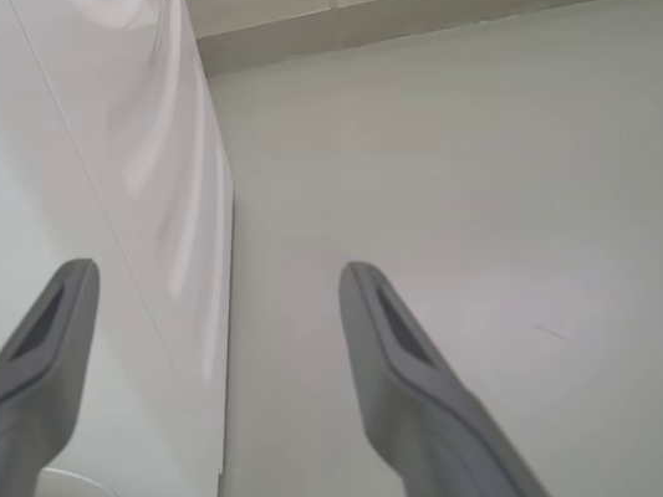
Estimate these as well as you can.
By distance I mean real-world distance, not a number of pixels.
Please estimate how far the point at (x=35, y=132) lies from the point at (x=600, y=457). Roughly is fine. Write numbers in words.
forty-five centimetres
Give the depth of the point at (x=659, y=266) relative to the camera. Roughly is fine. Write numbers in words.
sixty-two centimetres
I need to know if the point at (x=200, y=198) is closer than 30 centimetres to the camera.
no
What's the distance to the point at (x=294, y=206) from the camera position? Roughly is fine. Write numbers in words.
seventy-six centimetres
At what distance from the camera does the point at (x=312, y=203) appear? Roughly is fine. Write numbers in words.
seventy-five centimetres
